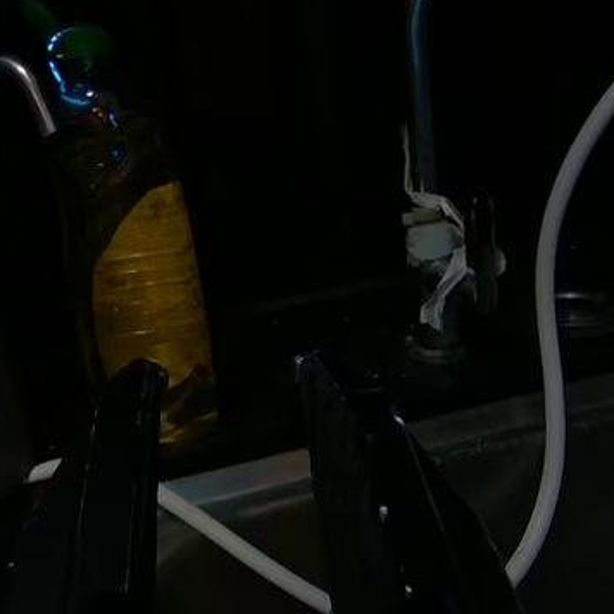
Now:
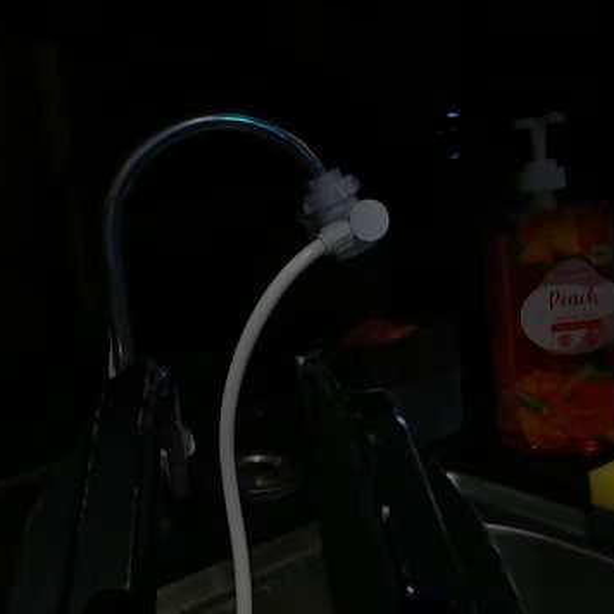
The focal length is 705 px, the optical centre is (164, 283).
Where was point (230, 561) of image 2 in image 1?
[539, 399]
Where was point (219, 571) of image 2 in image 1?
[523, 403]
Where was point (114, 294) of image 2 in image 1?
[415, 99]
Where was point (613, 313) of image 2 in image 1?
out of view
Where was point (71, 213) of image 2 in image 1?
[365, 15]
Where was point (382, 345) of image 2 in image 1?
out of view
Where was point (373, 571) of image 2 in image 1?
on the gripper
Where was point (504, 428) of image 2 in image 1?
out of view
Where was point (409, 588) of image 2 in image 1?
on the gripper
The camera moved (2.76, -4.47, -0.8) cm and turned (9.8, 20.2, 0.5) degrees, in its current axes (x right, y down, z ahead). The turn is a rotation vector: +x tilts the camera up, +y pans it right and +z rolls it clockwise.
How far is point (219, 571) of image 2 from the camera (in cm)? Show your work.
Same point in image 1: (523, 403)
Lens distortion: small
Corrected for the turn = (523, 403) rotated by (-9.8, -20.2, -0.5) degrees = (257, 511)
Shift in y = 511 - 571 = -60 px
Pixels from centre = 511 - 283 = 228 px
Depth = (focal length * move down - pixels from centre * move ahead) / shift = (705 * (-4.47) - 228 * (-0.8)) / (-60) = (-3151.35 - (-182.4)) / (-60) = -2968.95 / (-60) = 49.5 cm
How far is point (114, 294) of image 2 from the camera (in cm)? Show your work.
Same point in image 1: (415, 99)
Lens distortion: small
Corrected for the turn = (415, 99) rotated by (-9.8, -20.2, -0.5) degrees = (152, 230)
Shift in y = 230 - 294 = -64 px
Pixels from centre = 230 - 283 = -53 px
Depth = (focal length * move down - pixels from centre * move ahead) / shift = (705 * (-4.47) - (-53) * (-0.8)) / (-64) = (-3151.35 - 42.4) / (-64) = -3193.75 / (-64) = 49.9 cm
